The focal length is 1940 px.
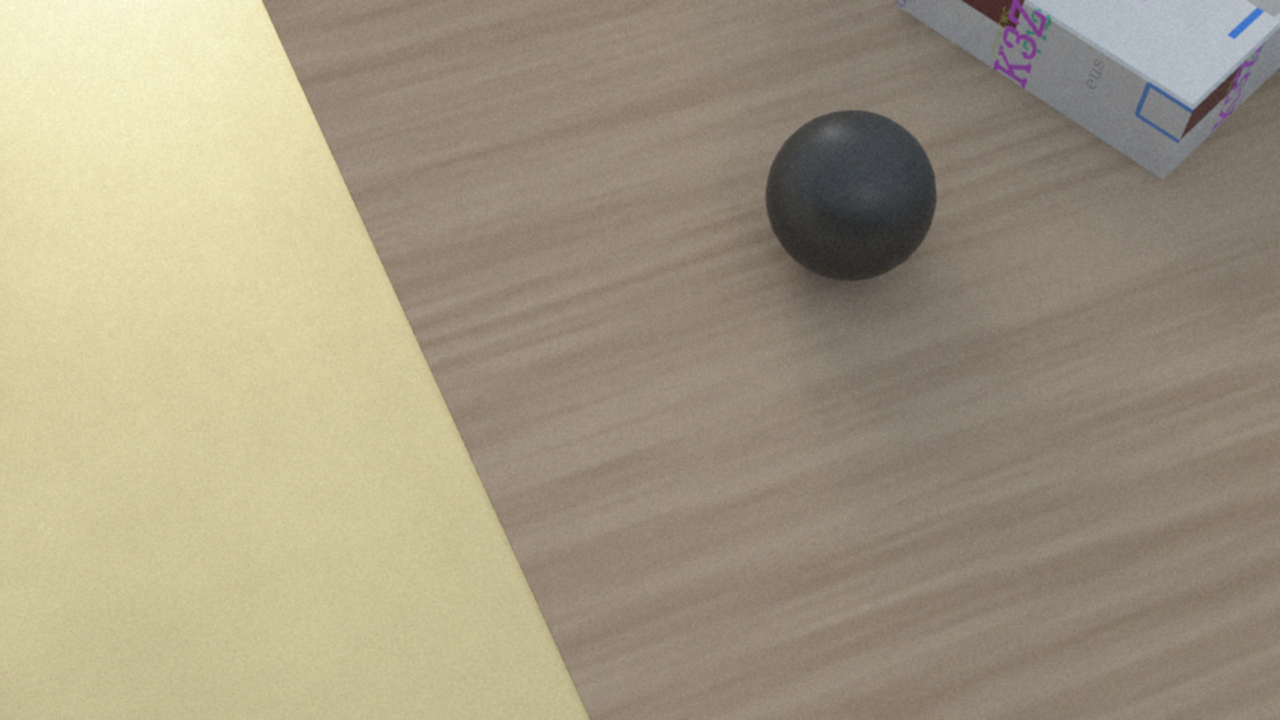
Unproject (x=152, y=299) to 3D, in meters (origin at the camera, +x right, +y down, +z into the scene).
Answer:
(-0.113, -0.014, 0.449)

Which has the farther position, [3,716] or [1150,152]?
[1150,152]

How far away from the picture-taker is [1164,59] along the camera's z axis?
475 millimetres

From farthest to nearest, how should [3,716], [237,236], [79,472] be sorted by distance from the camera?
[237,236] → [79,472] → [3,716]

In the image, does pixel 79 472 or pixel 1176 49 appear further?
pixel 1176 49

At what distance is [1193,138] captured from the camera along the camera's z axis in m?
0.485

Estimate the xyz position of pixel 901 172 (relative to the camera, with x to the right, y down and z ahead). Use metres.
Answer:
(0.059, -0.042, 0.436)

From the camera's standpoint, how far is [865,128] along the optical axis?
17.27 inches

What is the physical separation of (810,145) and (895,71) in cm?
7.6

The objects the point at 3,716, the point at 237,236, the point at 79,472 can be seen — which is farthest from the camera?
the point at 237,236

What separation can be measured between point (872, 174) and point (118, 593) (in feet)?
0.613

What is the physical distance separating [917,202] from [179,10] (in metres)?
0.202

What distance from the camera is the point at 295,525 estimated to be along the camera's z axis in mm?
417

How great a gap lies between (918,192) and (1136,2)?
9.4cm

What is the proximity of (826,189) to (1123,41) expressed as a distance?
0.098 m

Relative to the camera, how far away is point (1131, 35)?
1.571ft

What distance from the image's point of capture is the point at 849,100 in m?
0.498

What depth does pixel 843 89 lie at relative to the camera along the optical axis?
50.0 cm

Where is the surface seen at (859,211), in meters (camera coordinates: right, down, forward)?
(0.049, -0.033, 0.434)

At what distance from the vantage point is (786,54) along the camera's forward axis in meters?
0.506

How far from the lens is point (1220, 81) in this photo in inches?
18.59

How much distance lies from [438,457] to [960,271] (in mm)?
135

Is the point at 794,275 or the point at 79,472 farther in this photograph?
the point at 794,275
